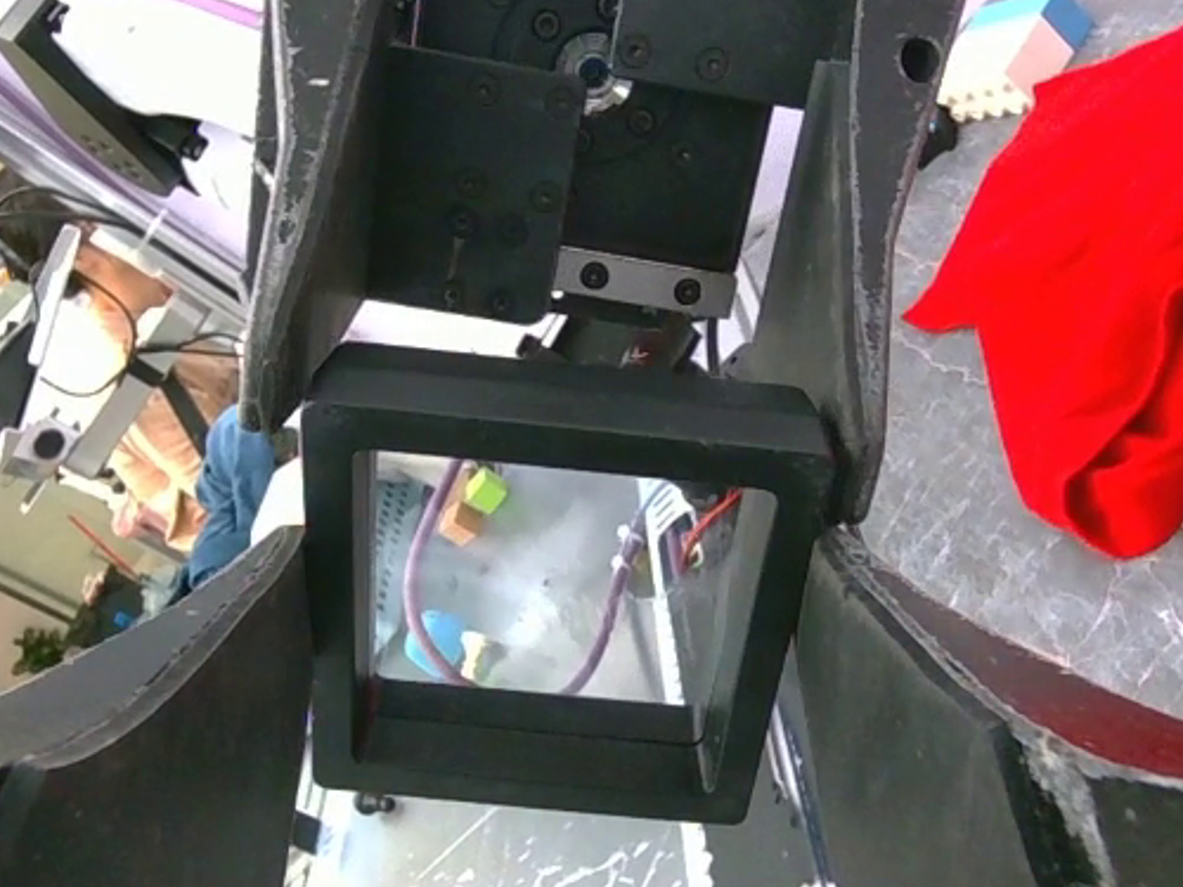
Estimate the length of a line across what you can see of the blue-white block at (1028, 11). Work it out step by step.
Real size ≈ 5.7 cm
Endpoints: (987, 4), (1092, 22)
Size in pixels = √((1092 - 987)² + (22 - 4)²) = 107 px
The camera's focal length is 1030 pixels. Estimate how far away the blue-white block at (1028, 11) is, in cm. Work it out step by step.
Depth = focal length × real size / size in pixels = 1030 × 5.7 / 107 = 54.9 cm
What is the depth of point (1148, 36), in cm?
50.4
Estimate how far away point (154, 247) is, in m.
0.81
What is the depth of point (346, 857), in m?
0.72
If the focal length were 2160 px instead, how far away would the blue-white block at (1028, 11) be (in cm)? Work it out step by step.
Depth = focal length × real size / size in pixels = 2160 × 5.7 / 107 = 115.1 cm
